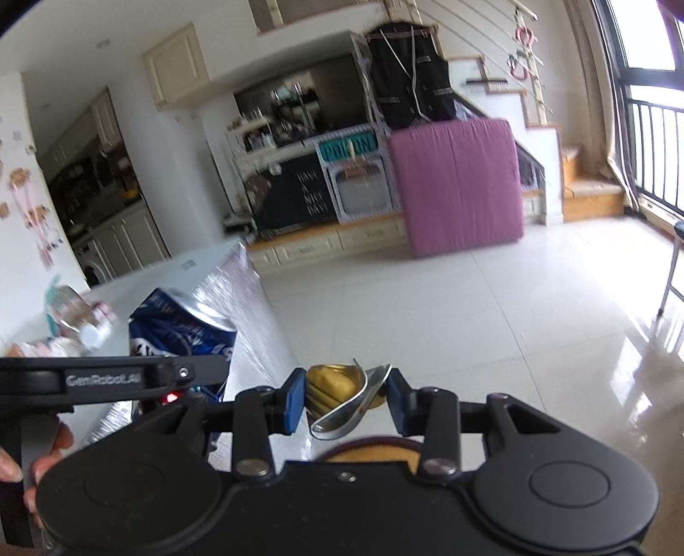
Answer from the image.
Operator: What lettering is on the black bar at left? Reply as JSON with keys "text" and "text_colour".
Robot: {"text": "GenRobot.AI", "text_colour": "white"}
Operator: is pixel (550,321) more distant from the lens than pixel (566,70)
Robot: no
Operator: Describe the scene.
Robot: A black gripper is in a bright home with shiny pale floor tiles, holding a crumpled gold and silver object. A table at the left has a blue can and a clear plastic bottle on it. Behind are pale cabinets, a staircase, a large purple-pink padded item and a tall window.
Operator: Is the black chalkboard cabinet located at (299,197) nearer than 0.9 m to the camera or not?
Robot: no
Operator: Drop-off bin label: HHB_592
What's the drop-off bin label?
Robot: HHB_592
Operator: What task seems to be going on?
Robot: Someone seems to be clearing up rubbish with a gripper.
